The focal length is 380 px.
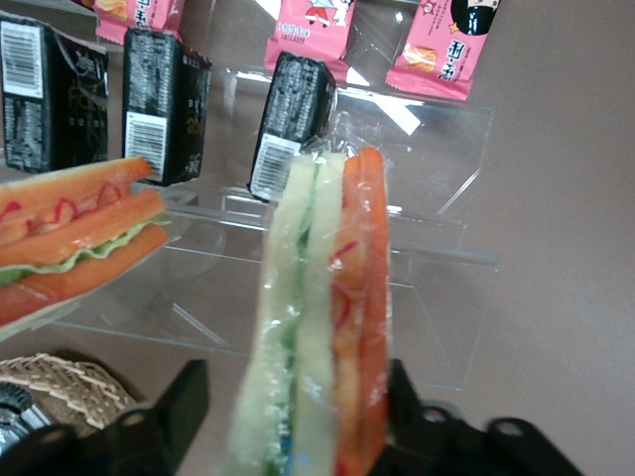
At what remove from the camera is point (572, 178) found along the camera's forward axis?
325 mm

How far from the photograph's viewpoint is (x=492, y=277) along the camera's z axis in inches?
13.66

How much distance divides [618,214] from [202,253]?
371 millimetres

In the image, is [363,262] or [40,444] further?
[363,262]

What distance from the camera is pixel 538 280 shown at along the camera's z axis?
34.7 cm

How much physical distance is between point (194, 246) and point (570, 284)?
1.133 feet

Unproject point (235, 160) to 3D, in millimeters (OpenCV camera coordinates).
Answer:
(-75, -68, 330)

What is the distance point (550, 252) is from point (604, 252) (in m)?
0.05

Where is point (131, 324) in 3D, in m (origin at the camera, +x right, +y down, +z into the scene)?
(-0.187, 0.085, 0.373)

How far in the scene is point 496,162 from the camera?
1.064 feet

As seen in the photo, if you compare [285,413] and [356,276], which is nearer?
[285,413]

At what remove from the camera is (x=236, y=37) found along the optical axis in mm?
310

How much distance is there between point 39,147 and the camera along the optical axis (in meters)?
0.20

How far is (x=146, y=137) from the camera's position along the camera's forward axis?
0.19 metres

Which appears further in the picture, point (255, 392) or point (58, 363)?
point (58, 363)

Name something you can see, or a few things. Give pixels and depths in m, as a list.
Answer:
- sandwich [318, 326]: 0.132 m

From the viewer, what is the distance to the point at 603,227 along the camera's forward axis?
0.33 metres
